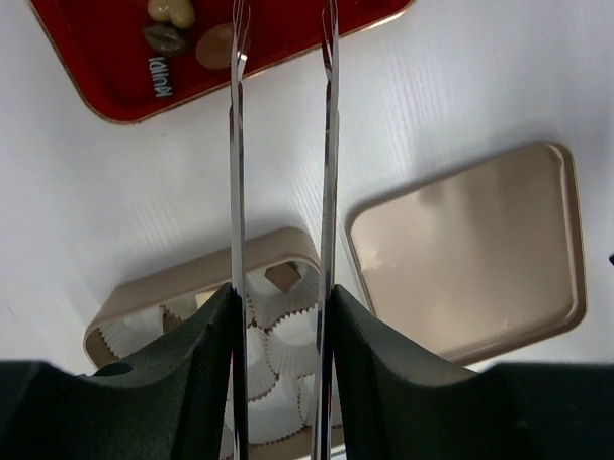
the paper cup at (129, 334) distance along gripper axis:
0.07 meters
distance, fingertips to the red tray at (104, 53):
0.23 meters
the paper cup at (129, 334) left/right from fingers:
left: 0.13 meters
